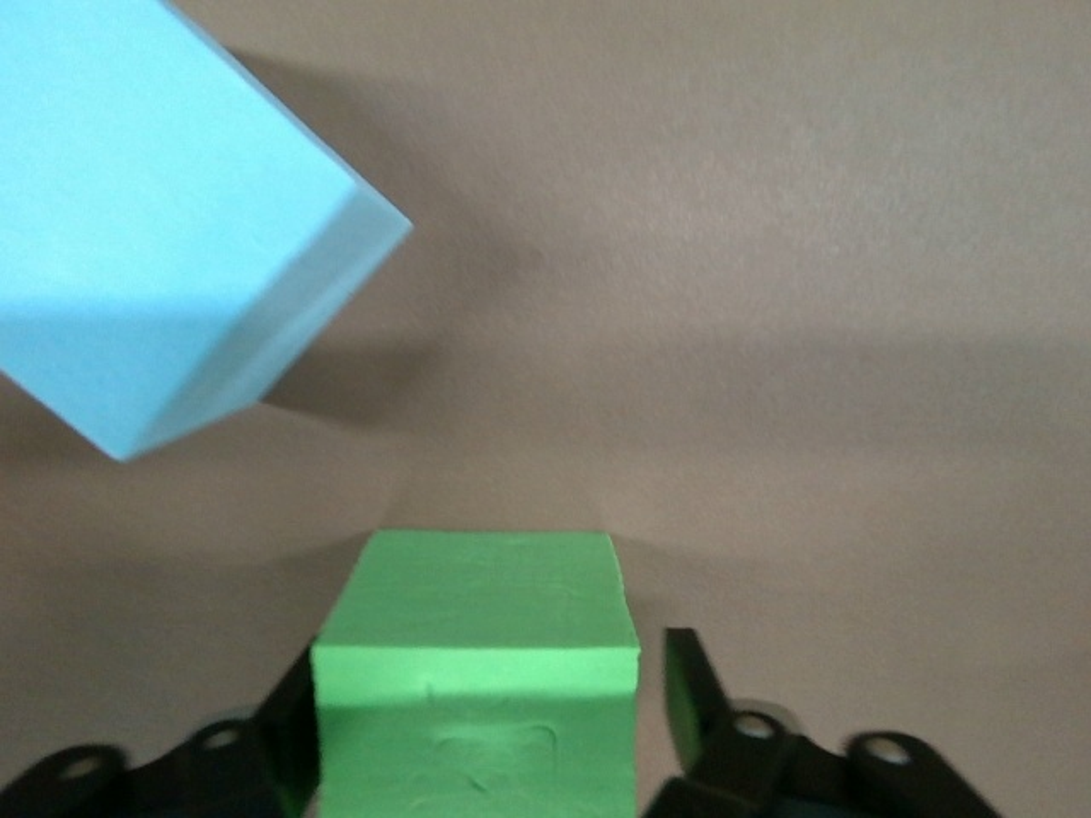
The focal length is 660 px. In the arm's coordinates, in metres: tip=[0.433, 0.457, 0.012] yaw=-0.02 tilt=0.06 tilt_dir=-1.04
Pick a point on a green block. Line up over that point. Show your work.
Green block: pixel (479, 680)
Going straight down, the gripper lands at: (506, 651)
Gap right in the image ≈ -0.003 m
Gap up in the image ≈ 0.019 m, ignoring height (the point only appears below the landing spot because of the viewpoint)
Image right, in the arm's axes = (cos(yaw), sin(yaw)) = (cos(-0.02), sin(-0.02)) = (1.000, -0.020)
Image up, in the arm's axes = (-sin(yaw), cos(yaw)) = (0.020, 1.000)
Move = gap right * image right + gap up * image up = -0.003 * (1.000, -0.020) + 0.019 * (0.020, 1.000) = (-0.003, 0.019) m
New position = tip + move = (0.433, 0.457) + (-0.003, 0.019) = (0.430, 0.476) m
Length of the move = sqrt((-0.003)^2 + 0.019^2) = 0.019 m
Lined up already (within 0.02 m)? 0.019 < 0.02, so yes
